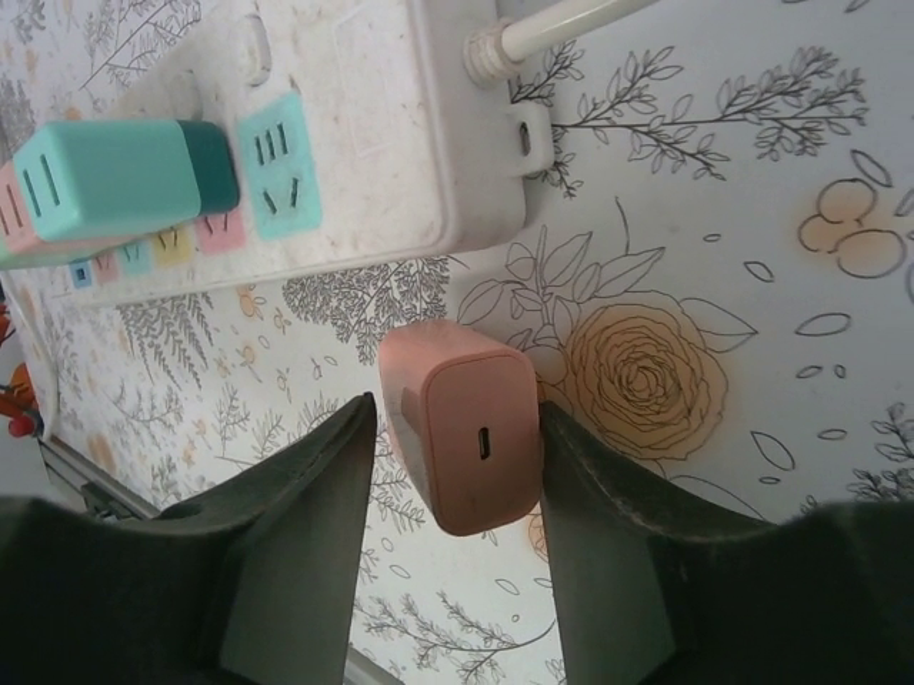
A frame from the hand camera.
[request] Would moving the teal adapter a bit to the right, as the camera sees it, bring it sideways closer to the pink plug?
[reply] Yes.
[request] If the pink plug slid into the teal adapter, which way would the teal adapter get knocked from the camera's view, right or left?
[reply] Left.
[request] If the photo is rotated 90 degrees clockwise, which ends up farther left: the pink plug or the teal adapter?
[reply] The pink plug.
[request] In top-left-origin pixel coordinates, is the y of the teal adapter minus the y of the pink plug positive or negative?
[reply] Negative.
